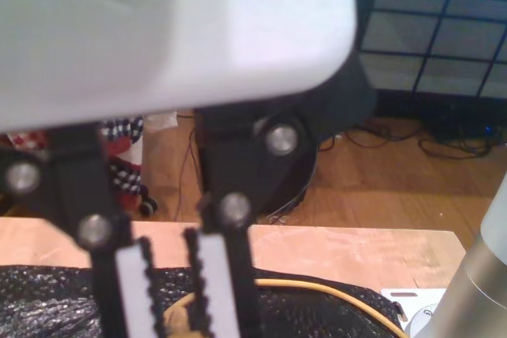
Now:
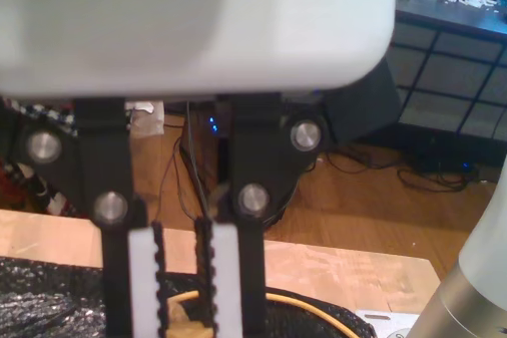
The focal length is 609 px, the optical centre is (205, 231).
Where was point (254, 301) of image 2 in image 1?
[247, 308]
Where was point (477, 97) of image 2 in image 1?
[494, 58]
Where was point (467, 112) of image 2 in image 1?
[485, 75]
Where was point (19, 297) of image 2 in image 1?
[44, 304]
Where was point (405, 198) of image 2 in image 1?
[428, 168]
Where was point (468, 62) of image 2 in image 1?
[482, 24]
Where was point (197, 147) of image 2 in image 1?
hidden
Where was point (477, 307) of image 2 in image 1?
[503, 278]
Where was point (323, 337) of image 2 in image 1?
[348, 320]
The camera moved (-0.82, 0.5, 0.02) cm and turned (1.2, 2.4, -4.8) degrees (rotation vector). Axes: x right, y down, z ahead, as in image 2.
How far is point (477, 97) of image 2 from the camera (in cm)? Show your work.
Same point in image 1: (494, 58)
Lens distortion: small
Corrected for the turn = (494, 58) rotated by (-1.2, -2.4, 4.8) degrees = (474, 98)
Shift in x = 474 - 477 = -3 px, too small to triangulate
Depth by eye ≈ 225.2 cm
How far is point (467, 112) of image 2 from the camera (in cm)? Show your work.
Same point in image 1: (485, 75)
Lens distortion: small
Corrected for the turn = (485, 75) rotated by (-1.2, -2.4, 4.8) degrees = (465, 114)
Shift in x = 465 - 467 = -2 px, too small to triangulate
Depth by eye ≈ 229.5 cm
